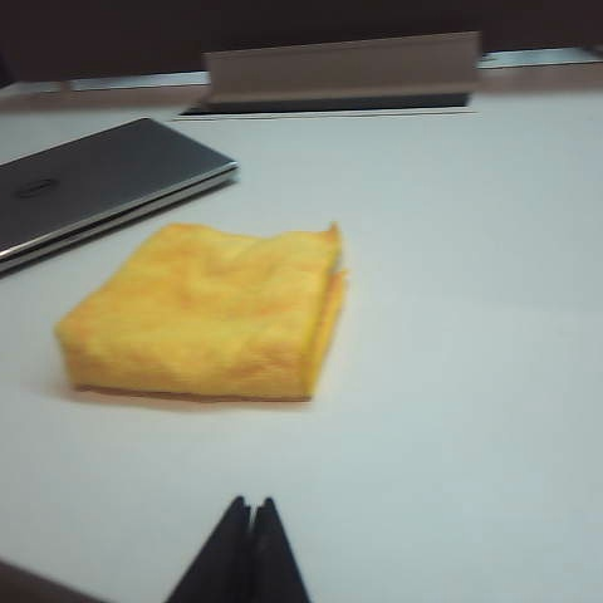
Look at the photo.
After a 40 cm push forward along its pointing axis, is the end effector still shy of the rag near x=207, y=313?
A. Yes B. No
B
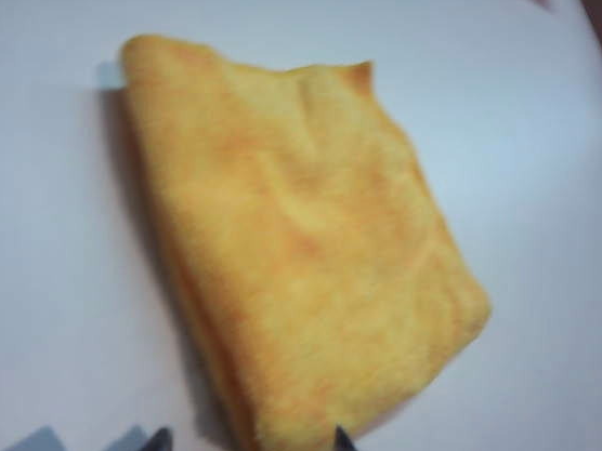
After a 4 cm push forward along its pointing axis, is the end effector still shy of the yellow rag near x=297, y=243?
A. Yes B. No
A
